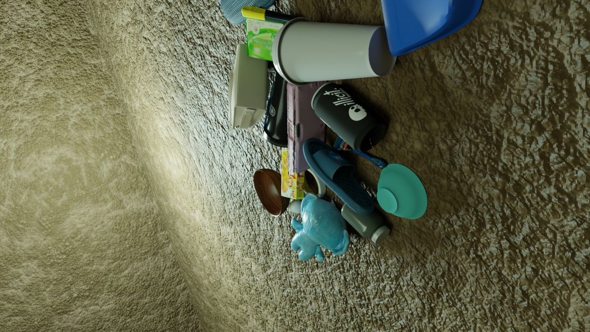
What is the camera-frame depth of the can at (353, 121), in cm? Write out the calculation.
Opposite edges: (317, 89), (378, 143)
True size parallel to the image plane ≈ 16.0 cm
Size in pixels = √((378 - 317)² + (143 - 89)²) = 81 px
Focal length ≈ 420 px
Distance = focal length × true size / size in pixels = 420 × 16.0 / 81 = 83.0 cm
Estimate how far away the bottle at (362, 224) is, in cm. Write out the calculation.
Opposite edges: (344, 204), (382, 241)
True size parallel to the image plane ≈ 11.9 cm
Size in pixels = √((382 - 344)² + (241 - 204)²) = 53 px
Distance = focal length × true size / size in pixels = 420 × 11.9 / 53 = 94.3 cm
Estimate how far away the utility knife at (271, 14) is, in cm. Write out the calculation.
Opposite edges: (241, 10), (295, 18)
True size parallel to the image plane ≈ 11.7 cm
Size in pixels = √((295 - 241)² + (18 - 10)²) = 55 px
Distance = focal length × true size / size in pixels = 420 × 11.7 / 55 = 89.3 cm
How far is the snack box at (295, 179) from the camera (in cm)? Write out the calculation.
Opposite edges: (286, 150), (285, 197)
True size parallel to the image plane ≈ 12.4 cm
Size in pixels = √((286 - 285)² + (197 - 150)²) = 47 px
Distance = focal length × true size / size in pixels = 420 × 12.4 / 47 = 110.8 cm
